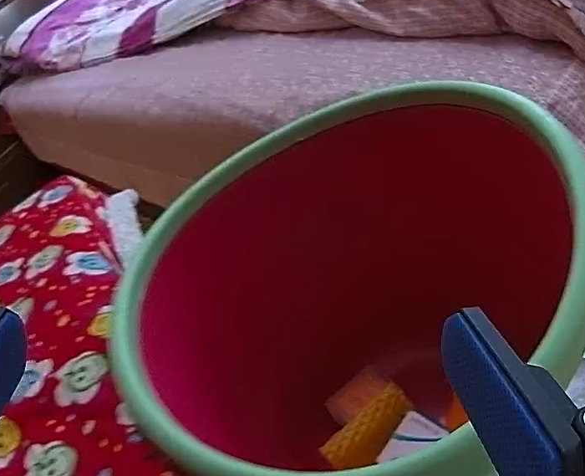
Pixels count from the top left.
Looking at point (343, 105) and point (53, 211), the camera sits closer to point (343, 105).
The range from the camera to point (300, 122) is 334 mm.
Between point (346, 115) and point (143, 170), the one that comes first in depth is point (346, 115).
